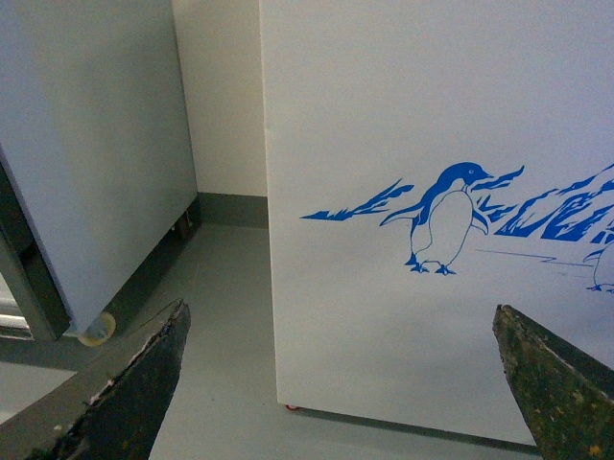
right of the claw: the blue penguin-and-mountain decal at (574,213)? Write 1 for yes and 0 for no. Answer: 1
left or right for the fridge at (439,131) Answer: Right.
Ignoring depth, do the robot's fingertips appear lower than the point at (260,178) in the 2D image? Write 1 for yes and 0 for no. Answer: 1.
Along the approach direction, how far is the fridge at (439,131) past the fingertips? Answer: 10.1 inches.
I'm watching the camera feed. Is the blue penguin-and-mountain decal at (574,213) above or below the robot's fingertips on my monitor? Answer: Above.
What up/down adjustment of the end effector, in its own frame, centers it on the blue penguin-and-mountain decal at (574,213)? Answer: 3.4 inches down.
